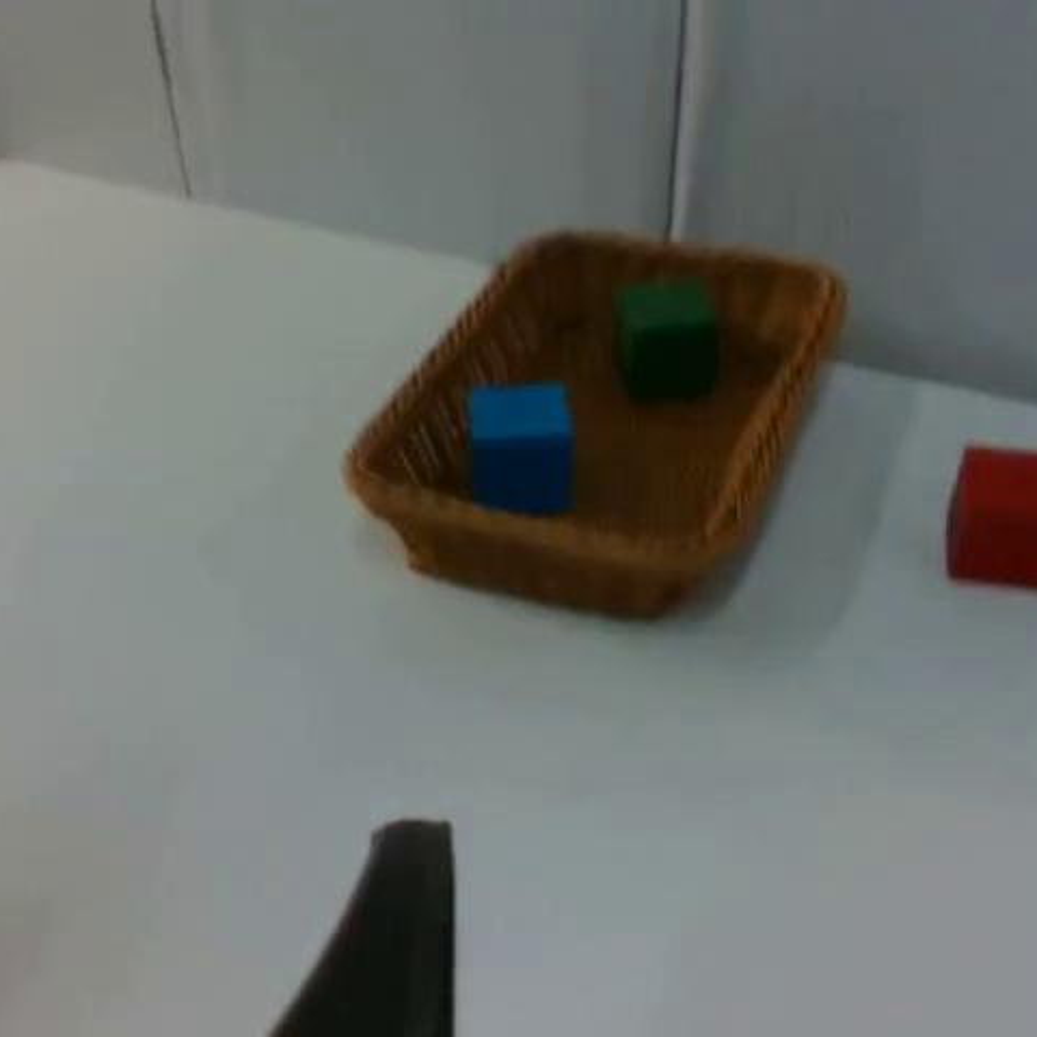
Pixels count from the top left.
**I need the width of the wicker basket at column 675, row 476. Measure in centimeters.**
19.7 cm.

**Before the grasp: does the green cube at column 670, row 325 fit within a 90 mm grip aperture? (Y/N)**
Y.

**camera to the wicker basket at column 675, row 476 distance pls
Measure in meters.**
0.704 m.

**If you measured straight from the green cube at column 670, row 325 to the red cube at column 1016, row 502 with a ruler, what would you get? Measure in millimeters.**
207 mm.

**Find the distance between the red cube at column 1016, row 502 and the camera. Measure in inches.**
24.0 in.

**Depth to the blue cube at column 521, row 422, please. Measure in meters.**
0.663 m.

